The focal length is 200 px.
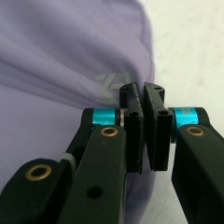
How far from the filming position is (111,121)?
8.9cm

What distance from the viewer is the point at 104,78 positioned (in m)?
0.112

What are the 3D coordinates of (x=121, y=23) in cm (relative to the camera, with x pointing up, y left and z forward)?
(6.1, -0.7, 14.0)

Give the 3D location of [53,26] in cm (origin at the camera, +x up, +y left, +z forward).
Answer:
(5.3, 3.6, 12.8)

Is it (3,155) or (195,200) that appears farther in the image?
(3,155)

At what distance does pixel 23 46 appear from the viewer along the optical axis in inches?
4.92

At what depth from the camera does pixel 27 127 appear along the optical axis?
10.3cm

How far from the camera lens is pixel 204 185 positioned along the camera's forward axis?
55 millimetres

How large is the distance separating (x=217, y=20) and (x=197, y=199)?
14.5 cm

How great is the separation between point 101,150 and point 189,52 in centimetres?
10.6

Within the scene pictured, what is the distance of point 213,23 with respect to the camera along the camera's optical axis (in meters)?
0.151

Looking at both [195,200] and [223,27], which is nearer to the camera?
[195,200]

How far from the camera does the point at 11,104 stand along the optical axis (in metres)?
0.108

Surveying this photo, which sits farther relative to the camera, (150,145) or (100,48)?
(100,48)

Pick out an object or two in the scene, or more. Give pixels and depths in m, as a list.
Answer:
- small grey logo [110, 84]: 0.110 m
- hem [147, 51]: 0.134 m

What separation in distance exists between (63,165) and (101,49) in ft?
0.245

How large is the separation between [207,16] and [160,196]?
0.139 m

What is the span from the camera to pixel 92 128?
87 mm
